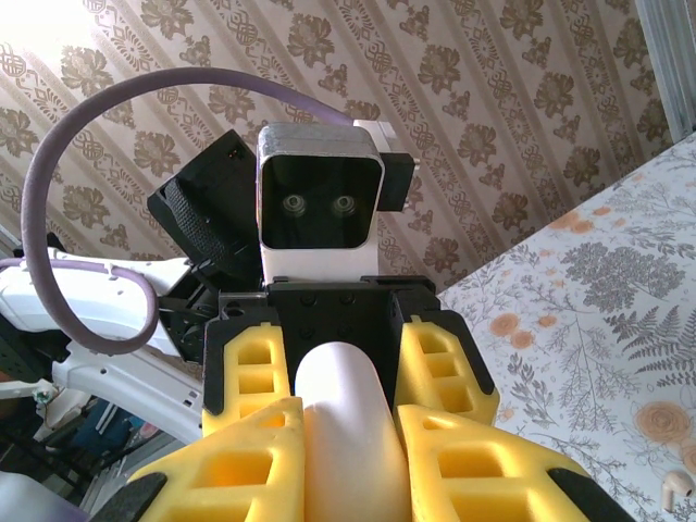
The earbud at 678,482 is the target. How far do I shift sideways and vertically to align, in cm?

right 25.7 centimetres, down 22.7 centimetres

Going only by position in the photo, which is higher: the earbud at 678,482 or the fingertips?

the fingertips

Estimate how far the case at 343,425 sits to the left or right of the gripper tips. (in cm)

left 0.3 centimetres

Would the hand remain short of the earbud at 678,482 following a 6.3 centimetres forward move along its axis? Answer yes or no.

yes

